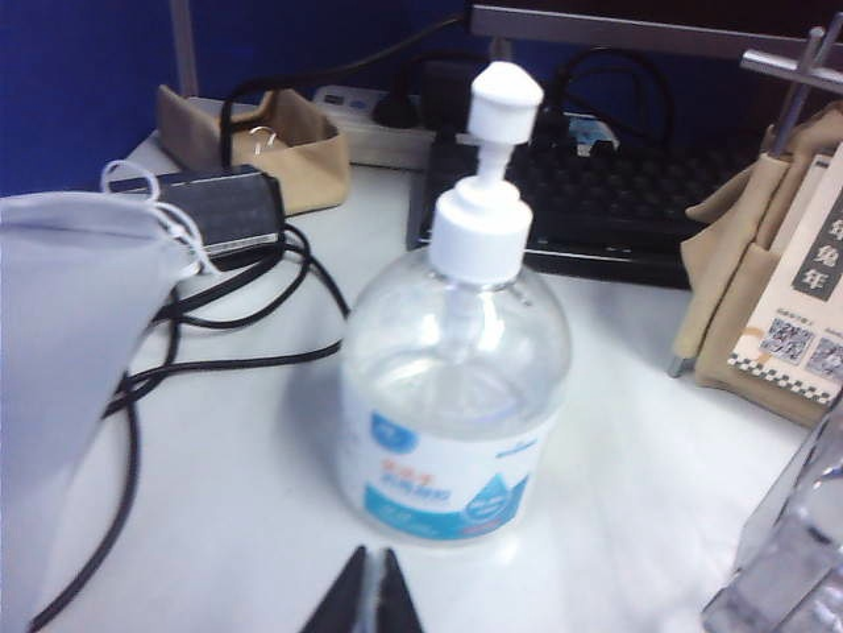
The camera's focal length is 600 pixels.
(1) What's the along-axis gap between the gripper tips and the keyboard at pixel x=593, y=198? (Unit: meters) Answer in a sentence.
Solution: Along where the gripper points, the separation between its tips and the keyboard at pixel x=593, y=198 is 0.349 meters.
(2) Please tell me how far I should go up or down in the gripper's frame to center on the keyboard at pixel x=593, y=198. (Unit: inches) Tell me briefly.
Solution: Shift 2.1 inches down.
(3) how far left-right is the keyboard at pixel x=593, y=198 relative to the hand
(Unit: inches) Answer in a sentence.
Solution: The side-to-side move that centers the gripper on the keyboard at pixel x=593, y=198 is 4.7 inches to the right.
